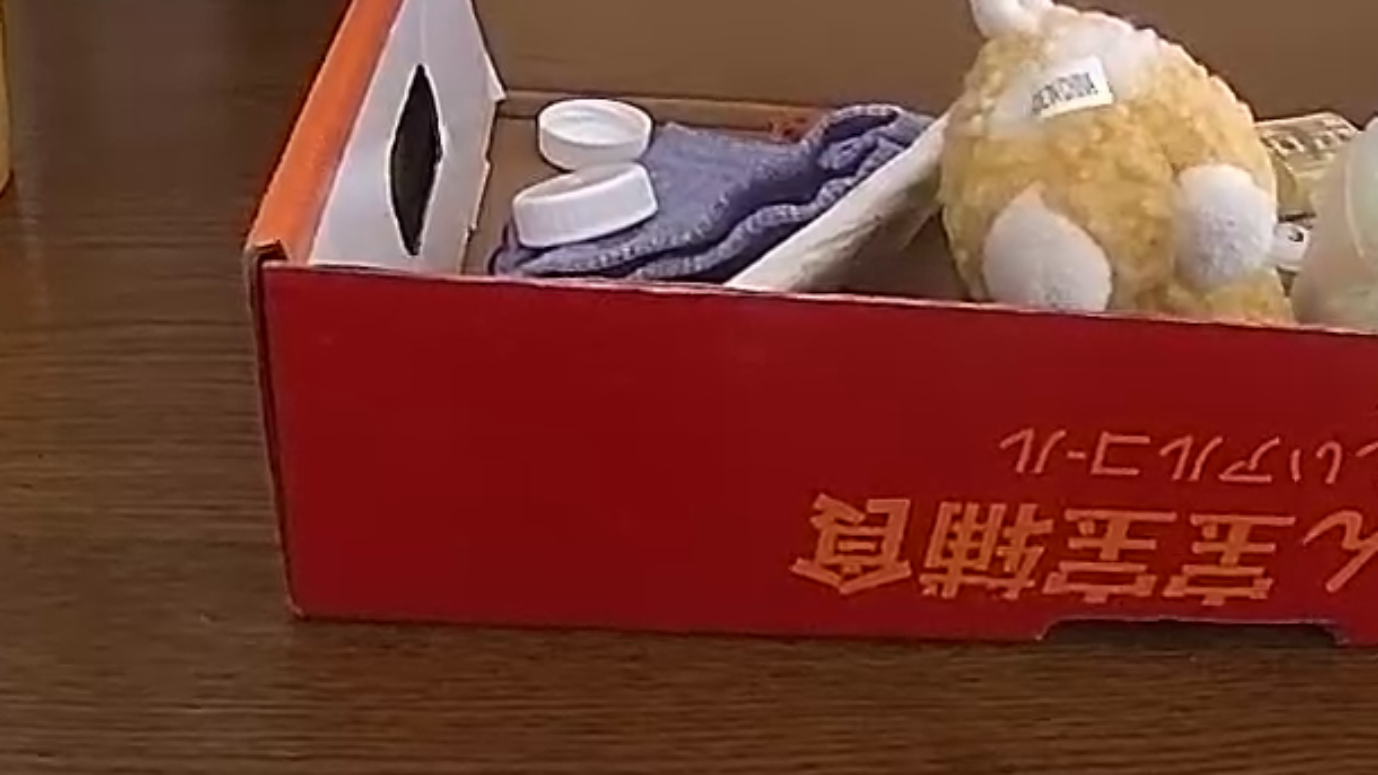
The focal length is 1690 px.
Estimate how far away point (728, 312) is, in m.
0.248
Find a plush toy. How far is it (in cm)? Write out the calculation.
Pixel: (1094, 170)
Opposite edges: (944, 132), (1267, 148)
Size in the image = sqrt((1267 - 944)^2 + (148 - 132)^2) = 323 px
True size ≈ 5.1 cm
Depth = focal length * true size / size in the image = 1690 * 5.1 / 323 = 26.7 cm
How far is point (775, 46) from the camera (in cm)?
46.0
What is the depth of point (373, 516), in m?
0.271
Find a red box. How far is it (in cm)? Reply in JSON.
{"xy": [895, 457], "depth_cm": 26.5}
